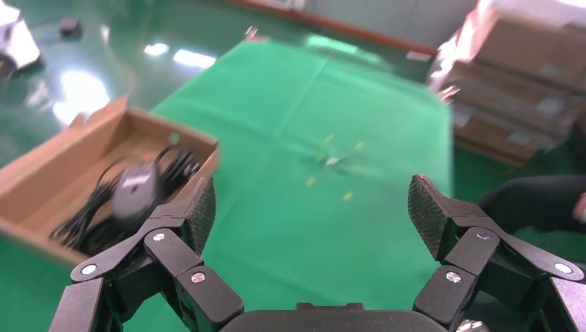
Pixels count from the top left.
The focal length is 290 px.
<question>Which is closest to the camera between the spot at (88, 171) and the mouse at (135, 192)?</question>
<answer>mouse at (135, 192)</answer>
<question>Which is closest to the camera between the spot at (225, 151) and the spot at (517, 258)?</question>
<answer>spot at (517, 258)</answer>
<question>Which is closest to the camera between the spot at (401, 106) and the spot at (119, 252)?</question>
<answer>spot at (119, 252)</answer>
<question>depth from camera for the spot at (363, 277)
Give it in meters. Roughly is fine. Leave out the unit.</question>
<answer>0.38</answer>
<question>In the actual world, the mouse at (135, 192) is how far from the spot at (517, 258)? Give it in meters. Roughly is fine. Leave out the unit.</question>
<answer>0.38</answer>
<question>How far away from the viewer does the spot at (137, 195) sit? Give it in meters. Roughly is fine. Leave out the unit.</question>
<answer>0.37</answer>
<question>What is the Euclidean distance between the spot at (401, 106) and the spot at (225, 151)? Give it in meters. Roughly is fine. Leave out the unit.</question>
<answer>0.36</answer>
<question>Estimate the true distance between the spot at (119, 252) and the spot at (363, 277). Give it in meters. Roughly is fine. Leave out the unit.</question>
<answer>0.34</answer>
